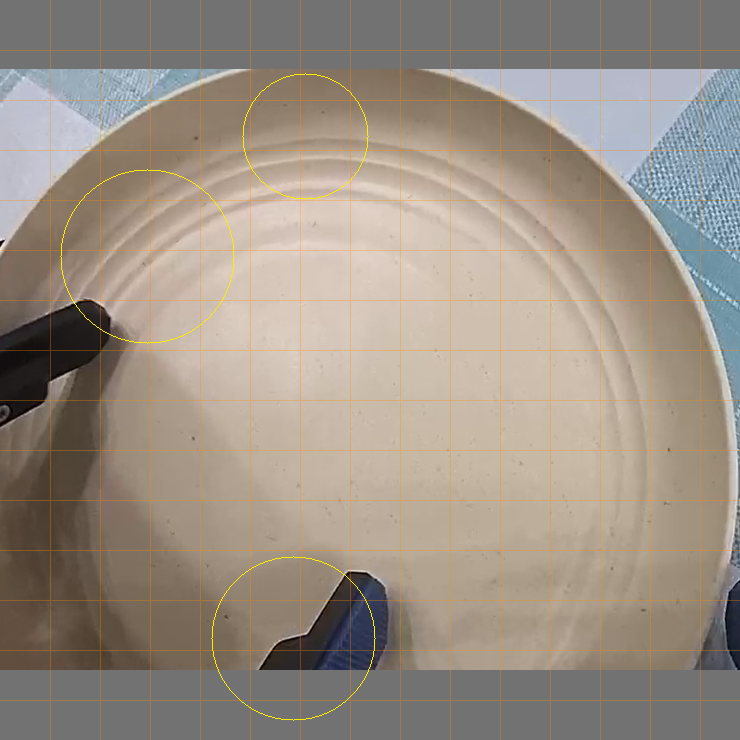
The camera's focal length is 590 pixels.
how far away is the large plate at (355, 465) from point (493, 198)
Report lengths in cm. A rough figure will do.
7 cm
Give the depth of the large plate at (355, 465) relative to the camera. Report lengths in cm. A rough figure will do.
14 cm
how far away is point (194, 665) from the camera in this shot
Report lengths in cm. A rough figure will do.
13 cm
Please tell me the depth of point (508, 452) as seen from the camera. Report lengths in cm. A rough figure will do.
13 cm
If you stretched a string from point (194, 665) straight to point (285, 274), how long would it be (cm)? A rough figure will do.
10 cm
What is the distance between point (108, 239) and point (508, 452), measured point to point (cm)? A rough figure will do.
13 cm
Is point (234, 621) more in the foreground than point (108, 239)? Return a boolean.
true
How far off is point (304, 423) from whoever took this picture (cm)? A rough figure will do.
14 cm
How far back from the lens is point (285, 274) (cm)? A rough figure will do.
15 cm
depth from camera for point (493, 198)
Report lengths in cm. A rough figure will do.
14 cm
